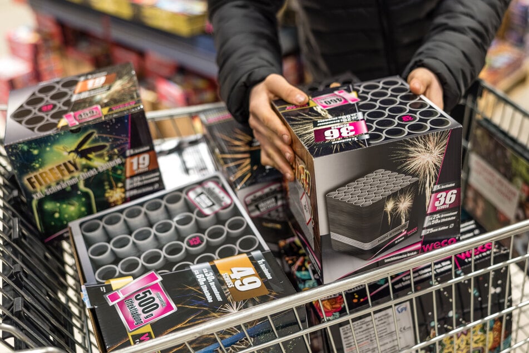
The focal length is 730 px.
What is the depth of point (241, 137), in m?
1.017
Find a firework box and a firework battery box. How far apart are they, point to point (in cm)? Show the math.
Firework box: pixel (197, 304), depth ≈ 78.0 cm
Firework battery box: pixel (164, 233), depth ≈ 88.5 cm
Offset across the image ≈ 8.4 cm
Depth offset = 88.5 − 78.0 = 10.5 cm
Total distance = √(offset across the image² + depth offset²) = √(8.4² + 10.5²) = 13.4 cm
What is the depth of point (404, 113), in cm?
81.1
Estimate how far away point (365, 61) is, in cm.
115.6
